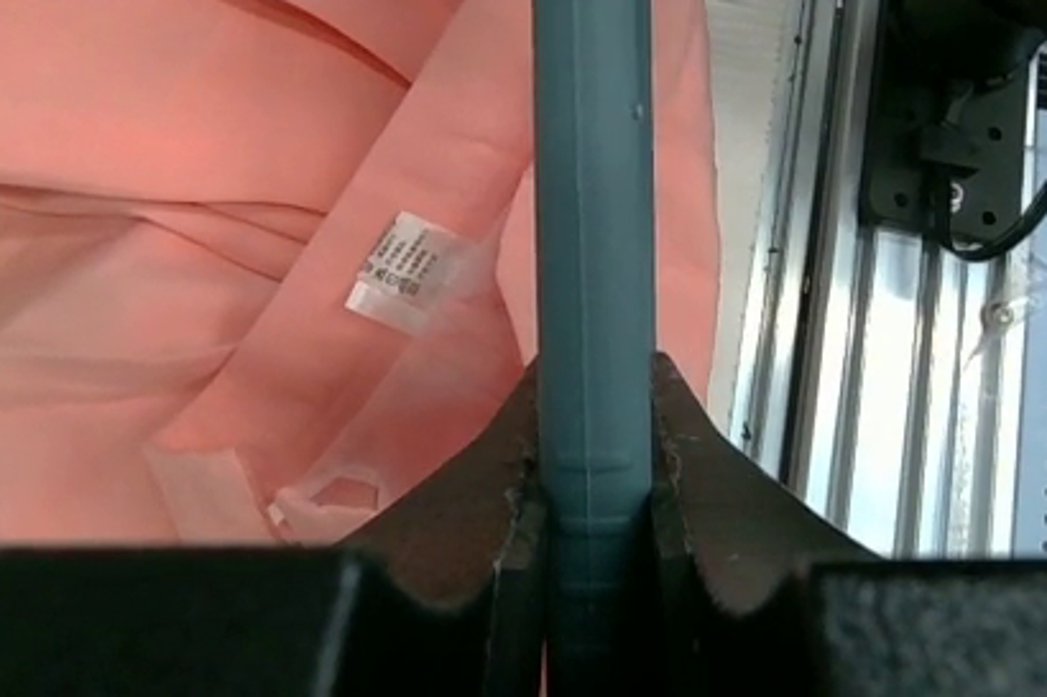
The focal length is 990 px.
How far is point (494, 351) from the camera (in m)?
0.344
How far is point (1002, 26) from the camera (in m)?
0.397
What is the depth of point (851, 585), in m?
0.034
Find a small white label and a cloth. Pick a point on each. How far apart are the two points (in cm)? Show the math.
Small white label: at (409, 266), depth ~ 34.3 cm
Cloth: at (200, 98), depth ~ 36.1 cm
Offset across the image ~ 10.0 cm
Depth offset = 36.1 - 34.3 = 1.8 cm
Total distance = sqrt(offset across the image**2 + depth offset**2) = sqrt(10.0**2 + 1.8**2) = 10.2 cm
